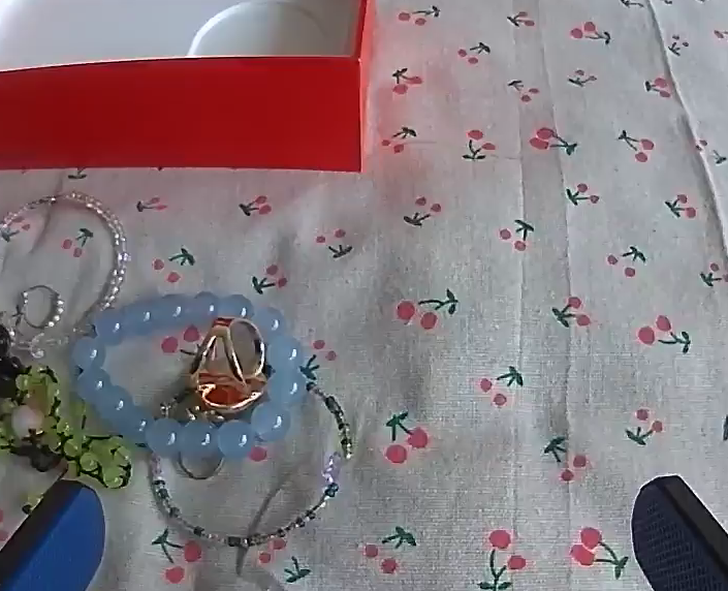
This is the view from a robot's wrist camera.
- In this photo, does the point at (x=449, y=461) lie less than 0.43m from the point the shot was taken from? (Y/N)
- Y
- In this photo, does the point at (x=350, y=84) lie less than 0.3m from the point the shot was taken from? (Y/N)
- Y
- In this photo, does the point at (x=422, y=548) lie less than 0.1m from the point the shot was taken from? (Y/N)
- N
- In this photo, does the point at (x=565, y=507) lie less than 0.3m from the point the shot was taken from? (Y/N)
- Y
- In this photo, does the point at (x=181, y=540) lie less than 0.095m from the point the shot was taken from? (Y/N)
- N
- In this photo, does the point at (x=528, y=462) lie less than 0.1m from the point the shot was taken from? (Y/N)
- N
